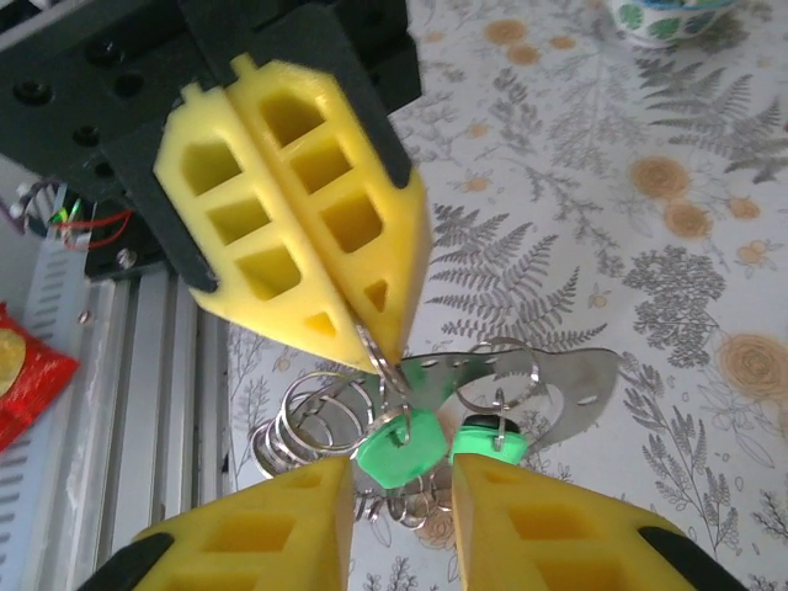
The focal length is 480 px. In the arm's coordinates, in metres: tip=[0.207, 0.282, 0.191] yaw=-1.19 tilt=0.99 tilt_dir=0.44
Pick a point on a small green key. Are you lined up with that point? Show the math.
Small green key: at (392, 462)
Spot straight below the gripper: (435, 545)
Gap right in the image ≈ -0.004 m
Gap up in the image ≈ 0.007 m
Image right, in the arm's axes = (cos(yaw), sin(yaw)) = (cos(-1.19), sin(-1.19)) = (0.372, -0.928)
Image up, in the arm's axes = (-sin(yaw), cos(yaw)) = (0.928, 0.372)
Move = gap right * image right + gap up * image up = -0.004 * (0.372, -0.928) + 0.007 * (0.928, 0.372) = (0.005, 0.006) m
Goal = tip + move = (0.207, 0.282) + (0.005, 0.006) = (0.212, 0.288) m
Length of the move = sqrt(0.005^2 + 0.006^2) = 0.008 m
Lined up (within 0.02 m)? 0.008 < 0.02, so yes
